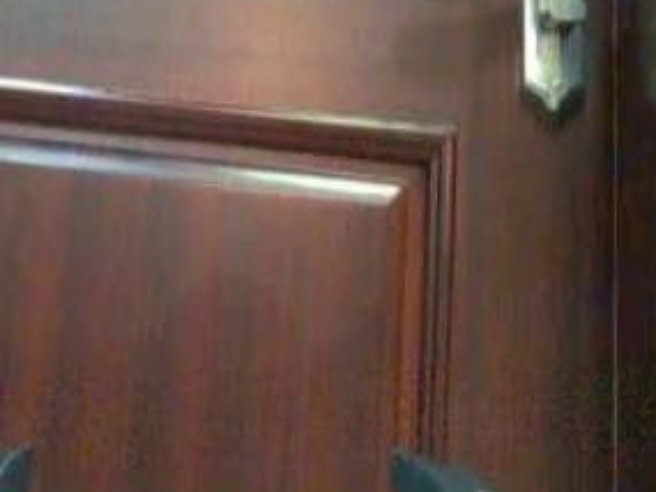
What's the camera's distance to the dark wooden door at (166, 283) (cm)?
52.6
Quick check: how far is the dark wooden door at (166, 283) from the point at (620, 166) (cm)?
33.0
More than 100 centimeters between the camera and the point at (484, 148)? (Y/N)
N
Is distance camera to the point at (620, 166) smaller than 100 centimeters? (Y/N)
Y
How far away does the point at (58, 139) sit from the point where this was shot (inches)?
20.6
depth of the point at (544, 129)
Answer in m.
0.587
